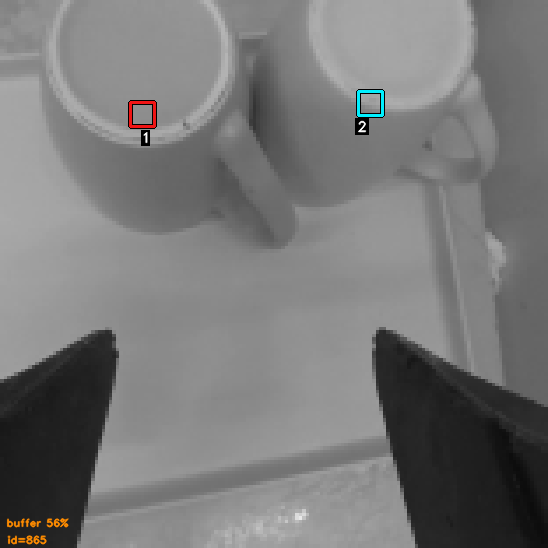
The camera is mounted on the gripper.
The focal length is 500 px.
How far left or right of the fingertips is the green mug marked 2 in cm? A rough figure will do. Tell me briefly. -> Approximately 4 cm to the right.
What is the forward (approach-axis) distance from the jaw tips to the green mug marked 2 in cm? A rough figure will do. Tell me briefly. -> 7 cm or so.
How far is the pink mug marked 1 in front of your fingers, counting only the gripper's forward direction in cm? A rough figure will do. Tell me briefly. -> Approx. 6 cm.
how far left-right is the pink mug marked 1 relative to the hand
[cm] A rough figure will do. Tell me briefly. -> 3 cm to the left or so.
